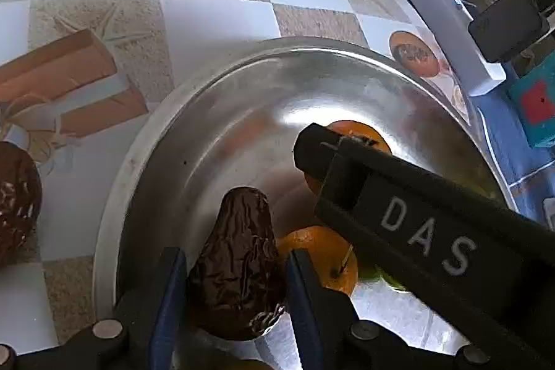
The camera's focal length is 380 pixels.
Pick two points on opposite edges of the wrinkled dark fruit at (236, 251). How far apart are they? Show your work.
True size ≈ 5.1 cm
Edges: (236, 188), (236, 340)
Size in the image = 340 − 188 = 152 px
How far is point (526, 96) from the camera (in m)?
0.297
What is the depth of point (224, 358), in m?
0.132
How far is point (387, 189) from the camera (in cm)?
6.2
